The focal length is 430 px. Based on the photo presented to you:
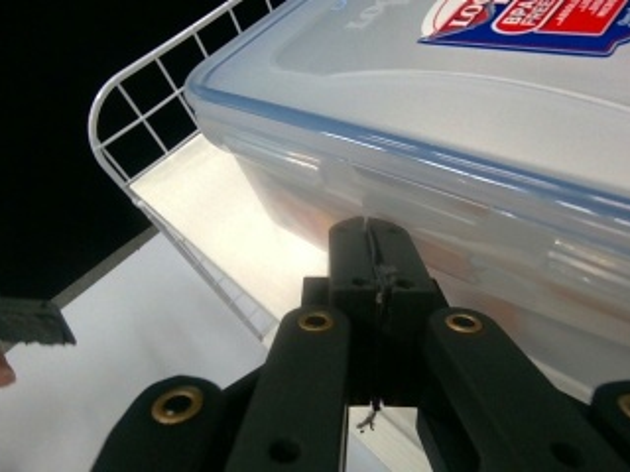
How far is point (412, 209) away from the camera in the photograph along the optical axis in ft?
0.313

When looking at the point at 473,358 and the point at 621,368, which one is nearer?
the point at 473,358

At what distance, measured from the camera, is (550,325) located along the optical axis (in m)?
0.093

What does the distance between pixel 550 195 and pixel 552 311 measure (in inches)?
1.24

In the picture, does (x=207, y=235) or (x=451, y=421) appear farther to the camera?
(x=207, y=235)

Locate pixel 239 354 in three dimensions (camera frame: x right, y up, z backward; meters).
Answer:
(-0.068, -0.107, -0.387)

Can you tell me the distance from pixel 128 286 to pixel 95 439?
17.1 cm

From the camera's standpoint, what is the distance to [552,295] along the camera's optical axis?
8.6 cm

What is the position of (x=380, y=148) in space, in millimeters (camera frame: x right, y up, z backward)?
(14, 18, -89)

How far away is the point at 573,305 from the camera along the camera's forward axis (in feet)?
0.275

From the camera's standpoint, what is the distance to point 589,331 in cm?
8.6

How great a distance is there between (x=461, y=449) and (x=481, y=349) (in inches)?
0.64

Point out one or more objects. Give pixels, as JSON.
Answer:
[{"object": "box", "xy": [516, 148]}]

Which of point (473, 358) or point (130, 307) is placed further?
point (130, 307)

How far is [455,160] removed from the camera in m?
0.081

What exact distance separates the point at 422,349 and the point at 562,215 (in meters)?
0.033

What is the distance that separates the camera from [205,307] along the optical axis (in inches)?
17.14

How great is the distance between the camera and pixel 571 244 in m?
0.074
